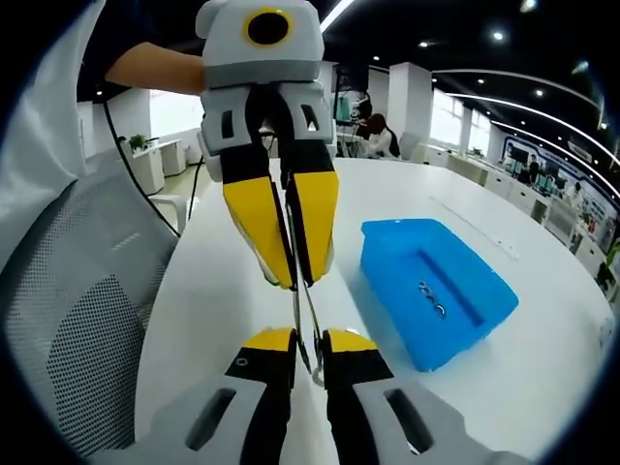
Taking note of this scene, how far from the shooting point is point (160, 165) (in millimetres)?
2611

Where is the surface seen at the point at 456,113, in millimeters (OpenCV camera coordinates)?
(4046, -3442, 3844)

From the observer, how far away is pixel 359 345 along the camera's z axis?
85 mm

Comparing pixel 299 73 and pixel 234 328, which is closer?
pixel 299 73

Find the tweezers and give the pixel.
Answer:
(302, 310)

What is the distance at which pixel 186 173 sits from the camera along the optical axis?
342.4 centimetres

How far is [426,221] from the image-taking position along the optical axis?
24.5 cm

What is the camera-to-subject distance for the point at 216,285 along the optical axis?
0.20 m

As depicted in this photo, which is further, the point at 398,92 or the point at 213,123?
the point at 398,92

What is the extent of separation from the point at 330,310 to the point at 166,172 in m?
4.39

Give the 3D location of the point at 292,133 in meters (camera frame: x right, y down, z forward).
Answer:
(-0.010, -0.054, 0.096)

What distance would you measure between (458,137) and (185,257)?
21.438 ft

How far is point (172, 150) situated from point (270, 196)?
430.9 centimetres

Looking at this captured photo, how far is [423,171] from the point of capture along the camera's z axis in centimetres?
77.5

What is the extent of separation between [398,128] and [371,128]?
2.20 meters

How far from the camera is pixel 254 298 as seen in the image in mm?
192

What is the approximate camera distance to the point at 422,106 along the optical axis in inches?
126.15

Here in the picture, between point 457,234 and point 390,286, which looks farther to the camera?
point 457,234
